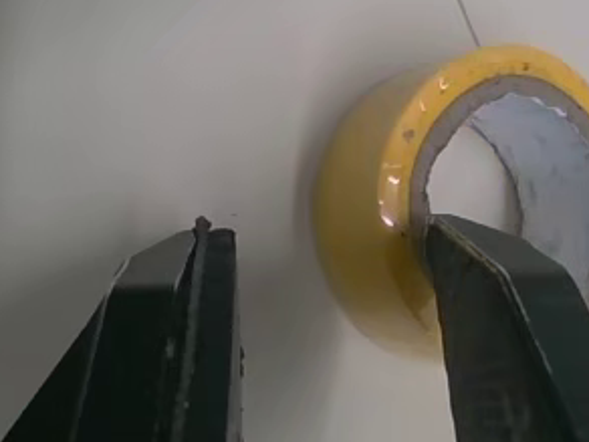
Operator: what's the gap in depth from the spot at (541,408) to the spot at (152,23)
Tell me briefly.
Robot: Roughly 36 millimetres.
Operator: The spot at (35,25) is how far from the camera? Tell me briefly.
Robot: Its depth is about 95 millimetres.
Operator: Guess how far the spot at (426,315) is from the lens. Tell me briefly.
Robot: 105 millimetres from the camera.
Operator: Check whether the distance from the camera to the spot at (575,412) exceeds 30 millimetres. Write 1 for yes and 0 for no.
Robot: 1
